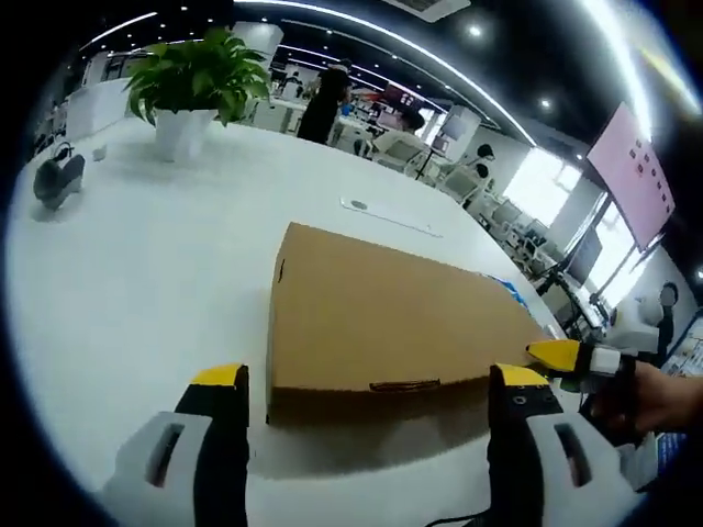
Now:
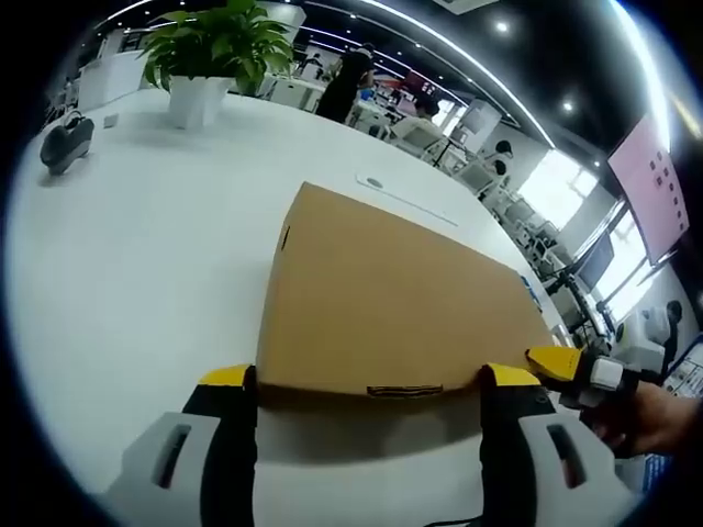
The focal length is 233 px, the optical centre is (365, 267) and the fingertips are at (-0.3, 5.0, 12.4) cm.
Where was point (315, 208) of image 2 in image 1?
[306, 248]
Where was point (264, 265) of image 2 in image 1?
[262, 292]
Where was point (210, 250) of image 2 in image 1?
[210, 283]
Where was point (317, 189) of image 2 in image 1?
[305, 228]
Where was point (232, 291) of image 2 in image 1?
[234, 319]
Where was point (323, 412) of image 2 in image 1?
[324, 426]
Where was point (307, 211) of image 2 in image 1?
[298, 248]
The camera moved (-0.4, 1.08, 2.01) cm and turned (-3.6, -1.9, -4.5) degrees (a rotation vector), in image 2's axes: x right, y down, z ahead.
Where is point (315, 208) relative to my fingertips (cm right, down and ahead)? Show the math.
Match in image 1: (306, 248)
Lens distortion: too large to triangulate
Depth by eye ≈ 15.1 cm
Right of the camera ≈ -3.3 cm
Down from the camera ≈ -4.0 cm
Offset = (right, down, depth) - fingertips = (-3.3, -4.0, 15.1) - (-0.3, 5.0, 12.4) = (-3.0, -9.0, 2.7) cm
Is that point where the fingertips would close? no
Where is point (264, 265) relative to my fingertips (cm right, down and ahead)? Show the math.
Match in image 1: (262, 292)
Lens distortion: small
Without the rotation = (262, 292) rotated by (3.6, 1.9, 4.5) degrees = (270, 269)
Shift in x = 270 - 264 = 6 px, too small to triangulate
Depth by eye ≈ 21.7 cm
Right of the camera ≈ -10.1 cm
Down from the camera ≈ -0.2 cm
Offset = (right, down, depth) - fingertips = (-10.1, -0.2, 21.7) - (-0.3, 5.0, 12.4) = (-9.8, -5.2, 9.3) cm
Is that point where the fingertips would close? no
